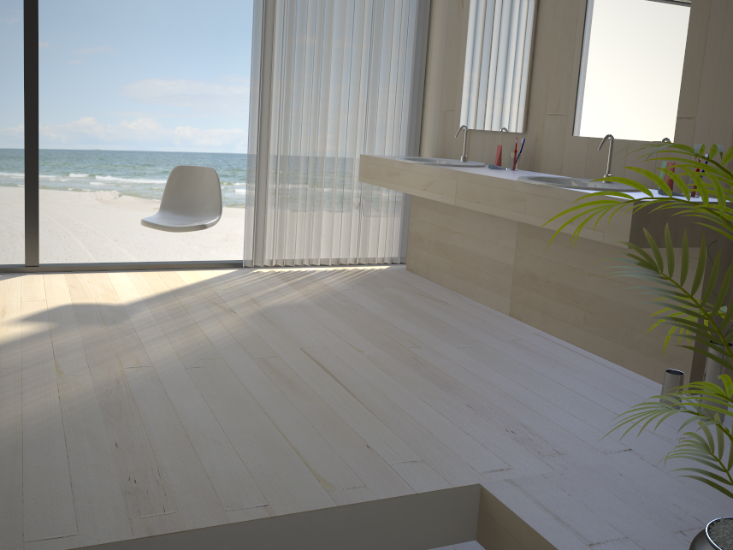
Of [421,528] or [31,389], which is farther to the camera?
[31,389]

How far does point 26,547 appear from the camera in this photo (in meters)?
1.73

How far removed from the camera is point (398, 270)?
202 inches

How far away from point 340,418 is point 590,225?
1.22 meters

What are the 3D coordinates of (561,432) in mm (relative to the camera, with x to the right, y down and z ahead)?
(658, 530, 2604)

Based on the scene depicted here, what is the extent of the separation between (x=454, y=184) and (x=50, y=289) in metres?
2.21

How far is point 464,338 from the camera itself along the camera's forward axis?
12.0 ft

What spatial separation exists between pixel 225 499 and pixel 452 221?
2899 millimetres

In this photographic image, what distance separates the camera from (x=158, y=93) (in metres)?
14.1

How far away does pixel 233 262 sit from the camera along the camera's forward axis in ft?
16.0

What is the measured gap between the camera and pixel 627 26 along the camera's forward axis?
3441mm

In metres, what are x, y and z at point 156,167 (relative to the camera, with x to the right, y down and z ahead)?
(-4.02, -2.07, 14.36)

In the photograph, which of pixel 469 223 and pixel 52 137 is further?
pixel 52 137

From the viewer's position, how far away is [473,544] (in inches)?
86.8

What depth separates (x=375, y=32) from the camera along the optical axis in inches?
191

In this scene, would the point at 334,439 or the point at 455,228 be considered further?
the point at 455,228

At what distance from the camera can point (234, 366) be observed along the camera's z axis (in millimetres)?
3025

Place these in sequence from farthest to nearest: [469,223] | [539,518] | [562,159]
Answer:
[469,223], [562,159], [539,518]

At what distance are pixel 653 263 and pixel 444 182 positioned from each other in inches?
90.5

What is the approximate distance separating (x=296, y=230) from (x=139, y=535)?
3.17 meters

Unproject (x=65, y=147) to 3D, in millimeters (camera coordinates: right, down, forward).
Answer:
(-5556, -2350, 13742)

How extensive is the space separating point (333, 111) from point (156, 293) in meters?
1.65

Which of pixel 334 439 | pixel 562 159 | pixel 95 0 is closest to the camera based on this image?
pixel 334 439
